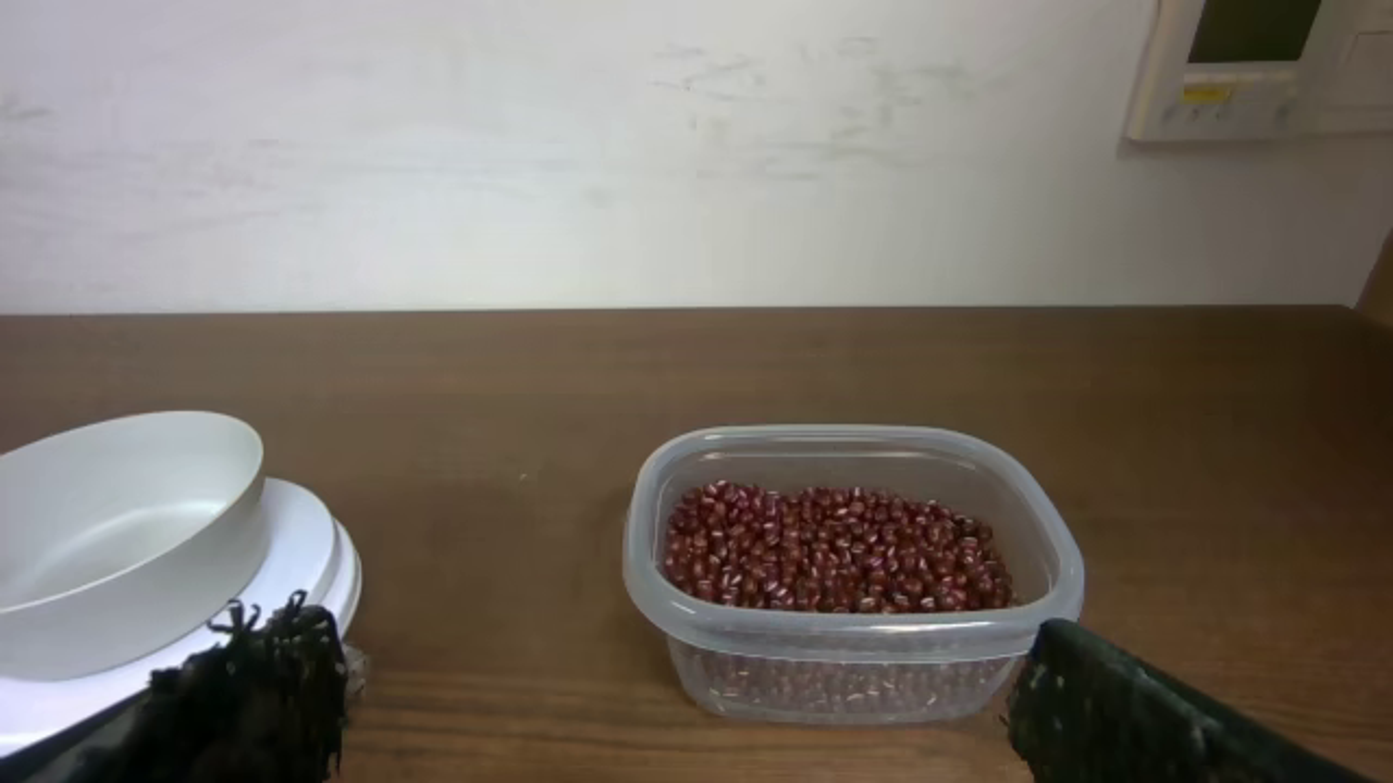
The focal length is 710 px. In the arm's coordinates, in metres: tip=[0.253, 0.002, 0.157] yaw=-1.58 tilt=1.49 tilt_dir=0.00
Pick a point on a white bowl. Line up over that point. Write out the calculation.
White bowl: pixel (133, 525)
Spot straight below the gripper: below the image
Error right in the image ≈ -0.258 m
Error up in the image ≈ 0.178 m
Image right, in the arm's axes = (cos(yaw), sin(yaw)) = (cos(-1.58), sin(-1.58)) = (-0.009, -1.000)
Image up, in the arm's axes = (-sin(yaw), cos(yaw)) = (1.000, -0.009)
Move = error right × image right + error up × image up = -0.258 × (-0.009, -1.000) + 0.178 × (1.000, -0.009) = (0.180, 0.256) m
Target = tip + move = (0.253, 0.002) + (0.180, 0.256) = (0.433, 0.258) m
Distance to move = √(0.180² + 0.256²) = 0.313 m
Lined up already (within 0.02 m)? 0.313 ≥ 0.02, so no
